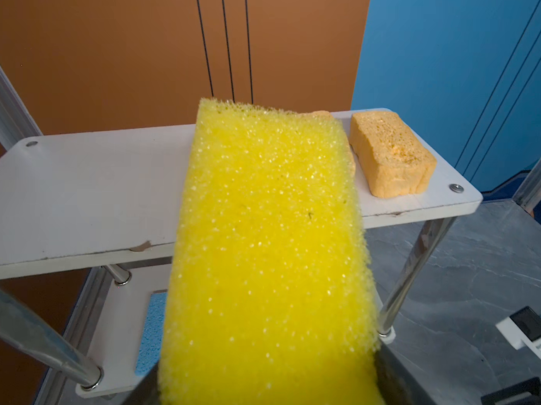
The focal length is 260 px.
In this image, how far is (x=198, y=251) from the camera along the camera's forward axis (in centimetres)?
8.4

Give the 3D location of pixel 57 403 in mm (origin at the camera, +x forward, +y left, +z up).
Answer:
(442, 348, -307)

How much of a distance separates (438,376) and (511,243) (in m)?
0.41

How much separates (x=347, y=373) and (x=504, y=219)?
0.87 metres

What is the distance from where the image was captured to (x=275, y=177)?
0.10 m

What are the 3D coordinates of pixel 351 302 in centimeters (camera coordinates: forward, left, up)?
(8.4, -2.6, -3.0)

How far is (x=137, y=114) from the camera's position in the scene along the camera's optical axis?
492mm

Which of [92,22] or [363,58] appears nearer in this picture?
[92,22]

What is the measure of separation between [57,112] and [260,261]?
566 millimetres

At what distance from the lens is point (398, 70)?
0.50 m

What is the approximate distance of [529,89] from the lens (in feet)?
1.81

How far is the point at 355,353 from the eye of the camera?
3.04 inches

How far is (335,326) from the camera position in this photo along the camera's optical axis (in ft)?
0.26

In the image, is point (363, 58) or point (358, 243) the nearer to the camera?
point (358, 243)

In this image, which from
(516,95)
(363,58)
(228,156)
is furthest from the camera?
(516,95)

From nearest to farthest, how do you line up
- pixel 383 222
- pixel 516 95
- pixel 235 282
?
pixel 235 282
pixel 383 222
pixel 516 95

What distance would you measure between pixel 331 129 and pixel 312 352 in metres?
0.09

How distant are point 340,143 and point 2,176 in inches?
14.14

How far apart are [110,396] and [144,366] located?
107 mm

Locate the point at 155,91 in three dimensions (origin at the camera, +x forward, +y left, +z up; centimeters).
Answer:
(46.8, 20.6, 18.7)

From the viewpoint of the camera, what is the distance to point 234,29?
42.1 cm

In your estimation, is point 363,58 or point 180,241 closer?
point 180,241

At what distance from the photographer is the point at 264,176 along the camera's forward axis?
101mm
